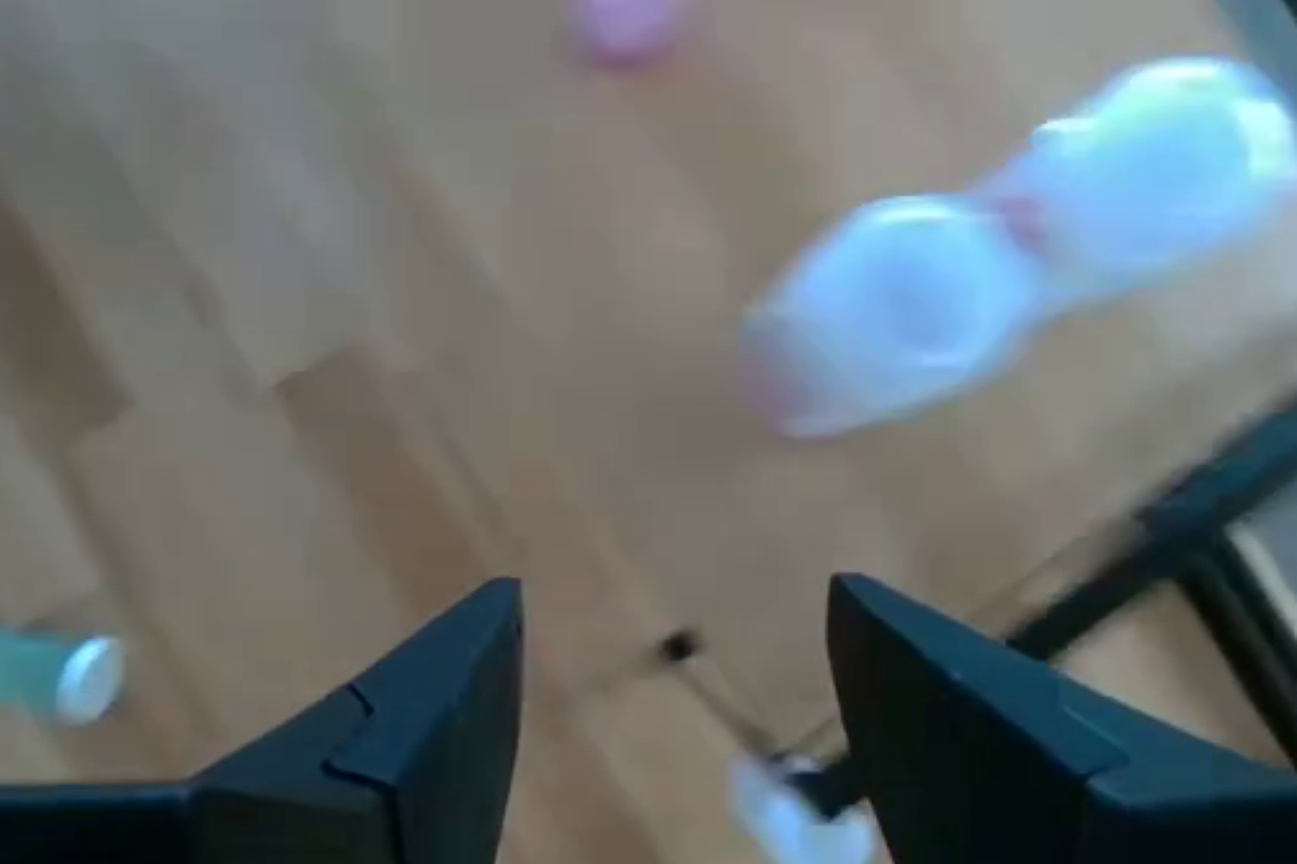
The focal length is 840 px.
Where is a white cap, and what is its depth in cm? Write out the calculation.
Pixel: (91, 674)
Endpoints: (88, 640), (88, 720)
Size in the image = 720 - 640 = 80 px
True size ≈ 2.8 cm
Depth = focal length × true size / size in the image = 840 × 2.8 / 80 = 29.4 cm
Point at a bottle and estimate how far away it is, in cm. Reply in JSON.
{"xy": [1169, 192], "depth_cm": 14.5}
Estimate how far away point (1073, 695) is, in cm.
7.2
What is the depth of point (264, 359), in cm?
31.9
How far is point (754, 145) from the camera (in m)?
0.35
